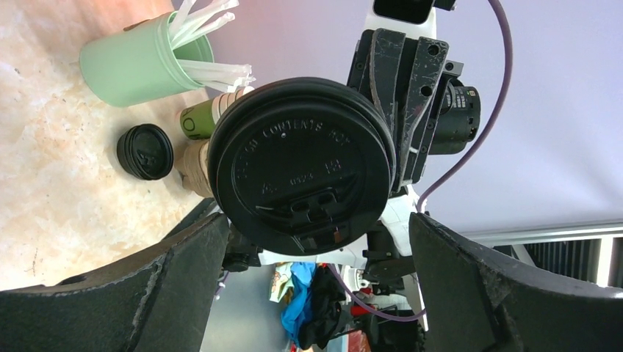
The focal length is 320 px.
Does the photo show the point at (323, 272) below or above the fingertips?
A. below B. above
A
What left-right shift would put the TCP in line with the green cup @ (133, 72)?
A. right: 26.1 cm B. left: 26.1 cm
B
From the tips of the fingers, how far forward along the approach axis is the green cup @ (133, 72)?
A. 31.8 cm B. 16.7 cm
A
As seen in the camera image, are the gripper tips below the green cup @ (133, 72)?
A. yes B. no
A
